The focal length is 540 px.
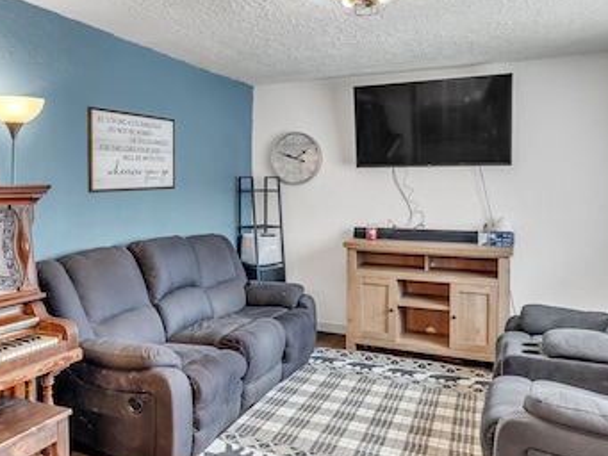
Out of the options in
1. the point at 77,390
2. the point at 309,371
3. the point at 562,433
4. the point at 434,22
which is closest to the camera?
the point at 562,433

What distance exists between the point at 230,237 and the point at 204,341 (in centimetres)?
183

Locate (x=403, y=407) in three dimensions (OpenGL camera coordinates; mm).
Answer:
(580, -1082, -3475)

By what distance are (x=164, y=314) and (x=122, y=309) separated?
0.37 meters

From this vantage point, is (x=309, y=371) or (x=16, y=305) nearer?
(x=16, y=305)

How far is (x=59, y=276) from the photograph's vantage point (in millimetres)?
2630

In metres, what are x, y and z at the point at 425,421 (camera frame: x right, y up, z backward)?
(0.66, -1.10, -3.28)

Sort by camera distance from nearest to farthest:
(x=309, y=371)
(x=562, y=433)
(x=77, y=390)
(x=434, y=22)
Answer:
(x=562, y=433)
(x=77, y=390)
(x=434, y=22)
(x=309, y=371)

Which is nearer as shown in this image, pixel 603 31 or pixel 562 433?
pixel 562 433

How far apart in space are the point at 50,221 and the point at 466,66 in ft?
11.3

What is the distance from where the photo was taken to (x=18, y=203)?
7.27 ft

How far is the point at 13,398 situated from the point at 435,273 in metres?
3.26

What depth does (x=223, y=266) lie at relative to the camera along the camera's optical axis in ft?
13.7

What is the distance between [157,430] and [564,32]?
3398 millimetres

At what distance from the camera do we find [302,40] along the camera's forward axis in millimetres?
3553

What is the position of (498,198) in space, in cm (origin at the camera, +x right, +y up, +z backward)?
(153, 25, -464)

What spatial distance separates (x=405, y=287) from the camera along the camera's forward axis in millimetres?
4762

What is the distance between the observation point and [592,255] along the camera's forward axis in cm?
447

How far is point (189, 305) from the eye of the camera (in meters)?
3.60

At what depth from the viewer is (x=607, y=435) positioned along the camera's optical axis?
2051 mm

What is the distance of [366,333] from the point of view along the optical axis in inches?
181

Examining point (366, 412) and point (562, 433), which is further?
point (366, 412)

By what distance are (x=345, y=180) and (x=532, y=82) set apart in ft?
5.45
